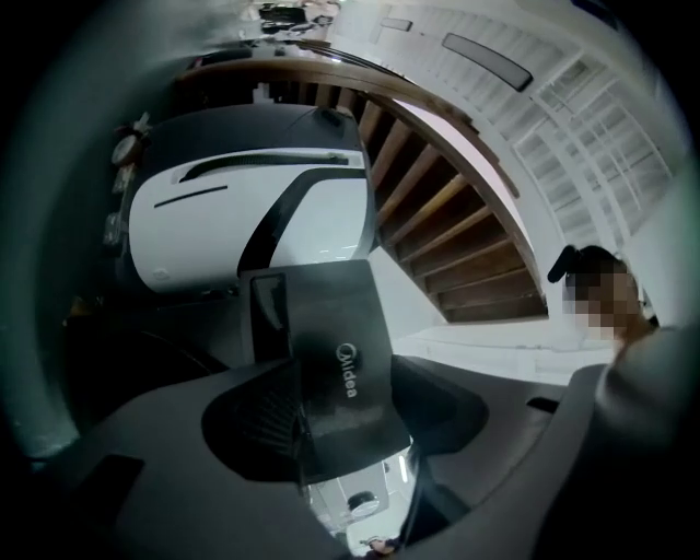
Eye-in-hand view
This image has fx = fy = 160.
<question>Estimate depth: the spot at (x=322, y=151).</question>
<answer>0.473 m</answer>
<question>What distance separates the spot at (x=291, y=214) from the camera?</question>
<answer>0.451 m</answer>
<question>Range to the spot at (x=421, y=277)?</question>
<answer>1.942 m</answer>
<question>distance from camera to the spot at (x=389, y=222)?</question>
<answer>1.818 m</answer>
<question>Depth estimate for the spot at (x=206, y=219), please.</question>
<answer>0.358 m</answer>
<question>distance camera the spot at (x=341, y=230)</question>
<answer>0.522 m</answer>
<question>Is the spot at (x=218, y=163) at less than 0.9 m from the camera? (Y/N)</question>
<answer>Y</answer>
